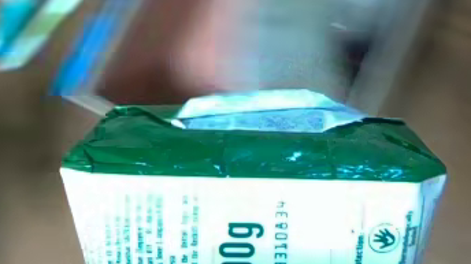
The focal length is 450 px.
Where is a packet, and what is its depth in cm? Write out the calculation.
Position in the image: (252, 240)
Opposite edges: (75, 229), (429, 229)
Size in the image = 429 - 75 = 354 px
Actual size ~ 5.0 cm
Depth = focal length * actual size / size in the image = 450 * 5.0 / 354 = 6.4 cm
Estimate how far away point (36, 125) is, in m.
0.43
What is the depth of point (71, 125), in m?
0.42
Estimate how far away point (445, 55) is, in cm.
33.8
